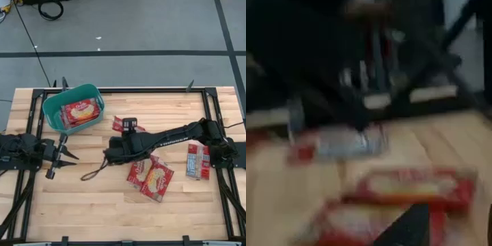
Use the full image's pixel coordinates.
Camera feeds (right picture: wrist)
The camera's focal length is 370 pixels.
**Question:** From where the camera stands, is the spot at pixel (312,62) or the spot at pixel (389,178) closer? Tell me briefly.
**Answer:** The spot at pixel (312,62) is closer to the camera.

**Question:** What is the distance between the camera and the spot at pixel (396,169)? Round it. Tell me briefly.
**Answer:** 53 cm from the camera.

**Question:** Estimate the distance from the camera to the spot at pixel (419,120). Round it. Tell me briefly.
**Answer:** Close to 75 cm.

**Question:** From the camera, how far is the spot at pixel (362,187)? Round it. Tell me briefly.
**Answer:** Roughly 50 cm.

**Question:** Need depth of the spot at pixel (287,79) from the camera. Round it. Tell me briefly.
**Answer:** That's 26 cm.

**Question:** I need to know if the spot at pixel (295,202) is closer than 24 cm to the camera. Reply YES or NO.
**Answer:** NO

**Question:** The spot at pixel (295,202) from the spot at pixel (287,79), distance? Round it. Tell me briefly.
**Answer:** It's about 29 cm.

